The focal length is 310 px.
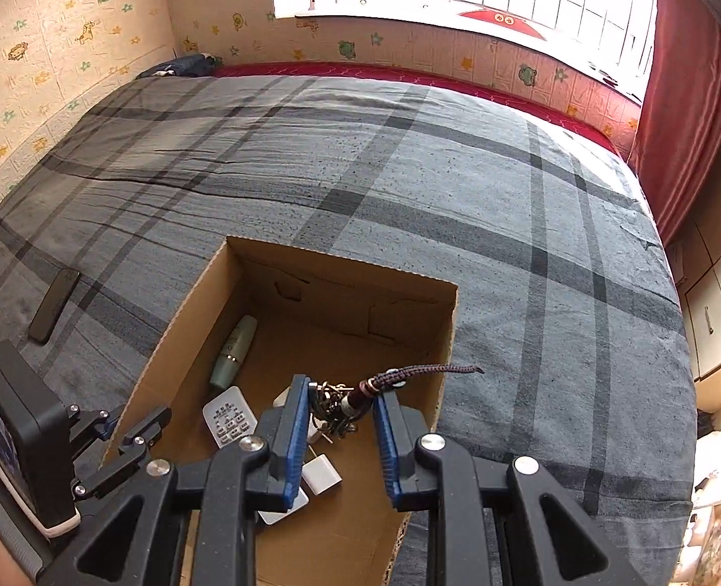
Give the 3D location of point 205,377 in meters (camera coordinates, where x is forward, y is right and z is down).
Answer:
(0.278, -0.155, 0.084)

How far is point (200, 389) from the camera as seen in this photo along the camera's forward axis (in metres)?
0.274

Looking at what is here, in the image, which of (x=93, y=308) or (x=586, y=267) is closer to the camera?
(x=93, y=308)

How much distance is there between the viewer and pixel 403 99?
2.172ft

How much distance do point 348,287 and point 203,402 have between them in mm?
193

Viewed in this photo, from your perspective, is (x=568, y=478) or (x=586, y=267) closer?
(x=568, y=478)

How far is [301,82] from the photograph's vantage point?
747 mm

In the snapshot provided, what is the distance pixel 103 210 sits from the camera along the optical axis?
48.0 cm

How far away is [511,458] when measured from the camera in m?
0.258

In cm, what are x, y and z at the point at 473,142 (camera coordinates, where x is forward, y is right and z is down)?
(57.4, 24.0, -31.5)

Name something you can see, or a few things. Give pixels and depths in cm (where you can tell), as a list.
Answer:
- remote (231, 421): 25.6 cm
- braided cord (424, 371)
- green tube (236, 347): 30.5 cm

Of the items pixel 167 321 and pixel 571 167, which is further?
pixel 571 167

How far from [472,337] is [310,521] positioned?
0.255 meters

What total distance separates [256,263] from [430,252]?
228 mm

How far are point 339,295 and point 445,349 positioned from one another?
112mm

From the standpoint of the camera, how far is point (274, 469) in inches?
2.75

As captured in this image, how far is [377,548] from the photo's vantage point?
207mm

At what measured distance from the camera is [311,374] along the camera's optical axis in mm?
313
